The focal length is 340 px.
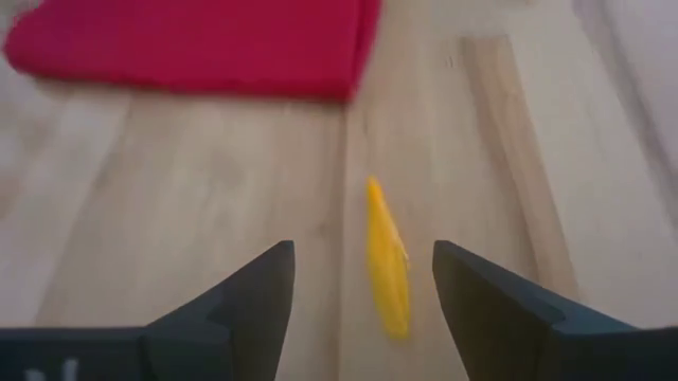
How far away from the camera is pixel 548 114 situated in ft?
0.579

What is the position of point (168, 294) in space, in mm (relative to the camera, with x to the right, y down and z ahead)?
(-75, 46, 153)

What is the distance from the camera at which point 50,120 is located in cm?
21.9

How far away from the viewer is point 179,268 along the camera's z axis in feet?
0.520

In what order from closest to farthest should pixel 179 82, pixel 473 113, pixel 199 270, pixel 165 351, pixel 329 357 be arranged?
pixel 165 351, pixel 329 357, pixel 199 270, pixel 473 113, pixel 179 82

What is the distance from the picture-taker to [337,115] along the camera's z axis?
7.55 inches

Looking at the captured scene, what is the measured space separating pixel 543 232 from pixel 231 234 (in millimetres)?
141

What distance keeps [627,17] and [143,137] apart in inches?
11.73

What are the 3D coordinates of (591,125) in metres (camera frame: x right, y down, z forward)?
(0.128, -0.034, 0.170)

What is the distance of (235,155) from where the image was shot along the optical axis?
187mm

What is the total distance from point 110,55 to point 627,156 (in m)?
0.302

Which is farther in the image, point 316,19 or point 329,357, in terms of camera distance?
point 316,19

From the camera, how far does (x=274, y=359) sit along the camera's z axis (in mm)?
83

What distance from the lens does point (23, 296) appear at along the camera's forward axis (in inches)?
6.31

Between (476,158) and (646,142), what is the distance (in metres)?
0.080

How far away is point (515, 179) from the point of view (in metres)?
0.161

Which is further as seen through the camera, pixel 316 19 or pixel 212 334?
pixel 316 19
